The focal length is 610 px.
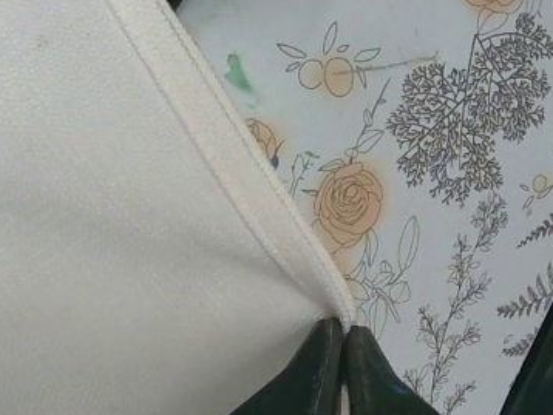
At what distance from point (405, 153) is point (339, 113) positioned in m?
0.030

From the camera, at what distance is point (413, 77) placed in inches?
8.56

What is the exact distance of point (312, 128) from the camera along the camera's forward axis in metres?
0.206

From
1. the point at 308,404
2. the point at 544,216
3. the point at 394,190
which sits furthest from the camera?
the point at 544,216

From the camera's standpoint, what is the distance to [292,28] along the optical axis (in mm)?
199

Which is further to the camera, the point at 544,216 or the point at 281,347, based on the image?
the point at 544,216

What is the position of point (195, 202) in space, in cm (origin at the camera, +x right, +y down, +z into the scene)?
(-1.8, -0.1, 14.4)

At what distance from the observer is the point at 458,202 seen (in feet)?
0.758

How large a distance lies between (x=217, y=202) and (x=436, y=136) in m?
0.111

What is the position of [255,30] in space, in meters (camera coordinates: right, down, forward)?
(-0.006, -0.055, 0.195)

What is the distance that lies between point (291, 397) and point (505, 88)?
7.13 inches

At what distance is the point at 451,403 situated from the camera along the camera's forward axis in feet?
0.796

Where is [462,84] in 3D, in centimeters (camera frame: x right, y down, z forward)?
(7.0, -4.6, 22.5)

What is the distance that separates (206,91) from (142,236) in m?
0.036

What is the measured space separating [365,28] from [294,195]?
0.061m

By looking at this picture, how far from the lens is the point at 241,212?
0.469 feet

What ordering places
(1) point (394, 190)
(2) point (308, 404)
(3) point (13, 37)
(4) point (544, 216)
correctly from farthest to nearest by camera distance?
(4) point (544, 216)
(1) point (394, 190)
(3) point (13, 37)
(2) point (308, 404)

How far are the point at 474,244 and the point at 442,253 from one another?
0.053 feet

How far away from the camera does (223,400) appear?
15.5 centimetres

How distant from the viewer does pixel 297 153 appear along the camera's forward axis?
8.06 inches

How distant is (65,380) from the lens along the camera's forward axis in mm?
151

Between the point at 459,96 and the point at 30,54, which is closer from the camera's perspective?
the point at 30,54
